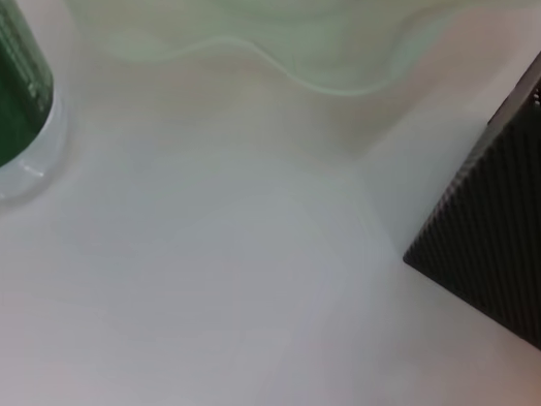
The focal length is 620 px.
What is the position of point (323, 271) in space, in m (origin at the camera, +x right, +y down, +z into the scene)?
(0.019, 0.024, 0.217)

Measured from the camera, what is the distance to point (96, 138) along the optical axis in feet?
0.76

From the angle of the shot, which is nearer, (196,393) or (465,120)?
(196,393)

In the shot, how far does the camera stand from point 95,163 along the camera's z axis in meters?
0.23

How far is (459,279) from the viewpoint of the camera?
0.20 metres

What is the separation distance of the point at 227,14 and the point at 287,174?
0.240 feet

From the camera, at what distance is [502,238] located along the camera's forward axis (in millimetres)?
167

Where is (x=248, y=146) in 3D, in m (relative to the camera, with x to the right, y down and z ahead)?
(-0.008, -0.021, 0.233)

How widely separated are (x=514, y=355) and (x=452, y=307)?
0.03 m

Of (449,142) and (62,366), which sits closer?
(62,366)

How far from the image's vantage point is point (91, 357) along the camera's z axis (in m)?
0.20

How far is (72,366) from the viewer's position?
0.666ft

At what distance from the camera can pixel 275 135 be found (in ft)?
0.77

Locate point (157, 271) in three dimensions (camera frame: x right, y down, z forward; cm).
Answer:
(-3.8, 2.3, 21.5)

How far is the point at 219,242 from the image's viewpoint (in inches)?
8.64

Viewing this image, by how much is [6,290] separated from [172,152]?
72 mm

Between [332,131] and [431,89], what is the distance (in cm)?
4.4

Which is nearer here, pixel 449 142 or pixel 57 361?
pixel 57 361

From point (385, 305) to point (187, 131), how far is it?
96 mm

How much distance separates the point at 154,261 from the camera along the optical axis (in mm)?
216

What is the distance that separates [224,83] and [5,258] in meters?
0.10
